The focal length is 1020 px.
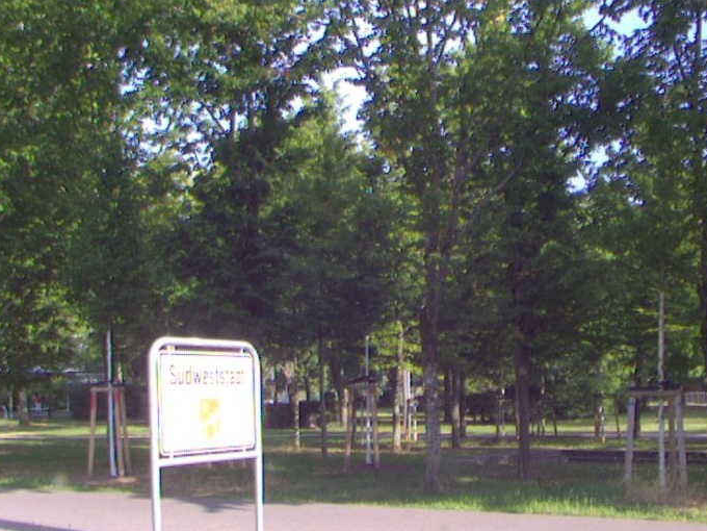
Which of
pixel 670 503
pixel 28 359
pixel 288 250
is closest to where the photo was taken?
pixel 670 503

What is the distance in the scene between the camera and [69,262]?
757 inches

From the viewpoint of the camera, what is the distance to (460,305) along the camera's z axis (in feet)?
47.3

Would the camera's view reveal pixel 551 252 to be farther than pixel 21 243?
No

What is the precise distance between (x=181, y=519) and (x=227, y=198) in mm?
5406

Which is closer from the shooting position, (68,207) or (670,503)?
(670,503)

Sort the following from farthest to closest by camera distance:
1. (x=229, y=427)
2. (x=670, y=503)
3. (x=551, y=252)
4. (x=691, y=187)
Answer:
(x=551, y=252) > (x=691, y=187) > (x=670, y=503) > (x=229, y=427)

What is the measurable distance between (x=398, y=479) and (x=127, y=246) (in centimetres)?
571

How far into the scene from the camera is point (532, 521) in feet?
32.6

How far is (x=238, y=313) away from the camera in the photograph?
550 inches

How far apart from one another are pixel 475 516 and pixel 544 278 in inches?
235

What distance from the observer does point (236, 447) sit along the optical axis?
6.67 m

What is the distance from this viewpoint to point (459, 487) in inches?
545

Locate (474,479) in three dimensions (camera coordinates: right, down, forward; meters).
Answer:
(1.85, 3.13, 15.28)

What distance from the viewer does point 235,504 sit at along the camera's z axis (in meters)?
12.0

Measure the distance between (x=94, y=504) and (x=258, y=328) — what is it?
339cm

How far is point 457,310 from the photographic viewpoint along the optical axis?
1333 centimetres

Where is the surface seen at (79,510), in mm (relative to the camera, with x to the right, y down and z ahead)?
(-3232, 2758, 11820)

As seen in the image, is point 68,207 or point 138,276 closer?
point 138,276

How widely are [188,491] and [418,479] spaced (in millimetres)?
3618

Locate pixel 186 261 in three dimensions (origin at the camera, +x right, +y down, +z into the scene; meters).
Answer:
(-2.26, -0.03, 14.07)

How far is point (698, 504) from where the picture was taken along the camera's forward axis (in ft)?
35.8

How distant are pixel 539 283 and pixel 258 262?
4615 mm
